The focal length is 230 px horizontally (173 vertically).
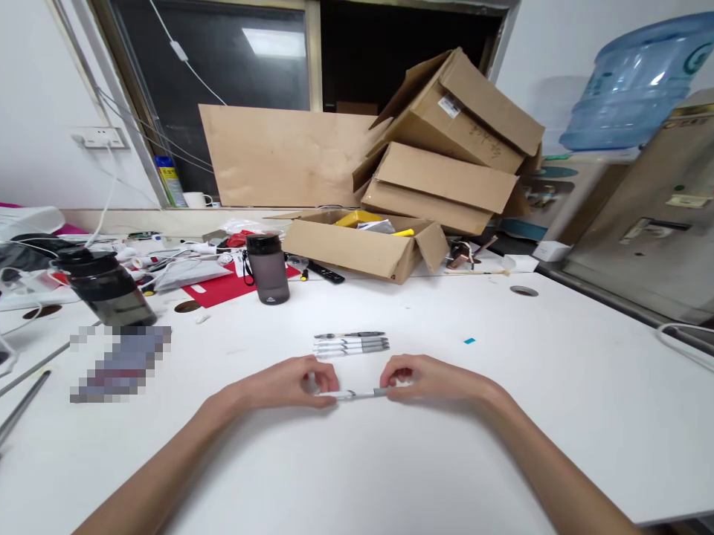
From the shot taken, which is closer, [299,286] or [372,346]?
[372,346]

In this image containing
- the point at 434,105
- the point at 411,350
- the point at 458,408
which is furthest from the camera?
the point at 434,105

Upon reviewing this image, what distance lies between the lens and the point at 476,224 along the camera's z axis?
2.735 ft

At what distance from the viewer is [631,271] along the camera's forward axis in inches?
24.67

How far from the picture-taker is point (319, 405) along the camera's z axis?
1.018 ft

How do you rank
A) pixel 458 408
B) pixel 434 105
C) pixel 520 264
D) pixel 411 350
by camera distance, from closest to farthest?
pixel 458 408
pixel 411 350
pixel 434 105
pixel 520 264

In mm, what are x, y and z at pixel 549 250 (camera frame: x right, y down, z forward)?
(658, -77, 824)

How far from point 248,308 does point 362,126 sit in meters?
1.071

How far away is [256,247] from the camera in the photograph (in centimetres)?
46.9

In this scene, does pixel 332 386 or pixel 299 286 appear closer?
pixel 332 386

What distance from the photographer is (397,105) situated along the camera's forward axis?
794mm

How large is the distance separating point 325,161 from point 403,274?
0.822 m

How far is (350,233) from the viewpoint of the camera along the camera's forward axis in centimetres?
66.8

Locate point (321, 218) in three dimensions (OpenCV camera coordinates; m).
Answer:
(-0.134, -0.241, 0.863)

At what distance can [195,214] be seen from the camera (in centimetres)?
107.8

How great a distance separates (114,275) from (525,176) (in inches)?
55.15

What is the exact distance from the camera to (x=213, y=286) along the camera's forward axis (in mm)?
649

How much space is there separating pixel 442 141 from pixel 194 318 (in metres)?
0.952

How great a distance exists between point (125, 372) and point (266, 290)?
0.293m

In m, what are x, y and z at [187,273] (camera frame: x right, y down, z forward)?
(-0.469, 0.022, 0.625)

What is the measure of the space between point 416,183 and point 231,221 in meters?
0.766

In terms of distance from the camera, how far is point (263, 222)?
102.6 centimetres
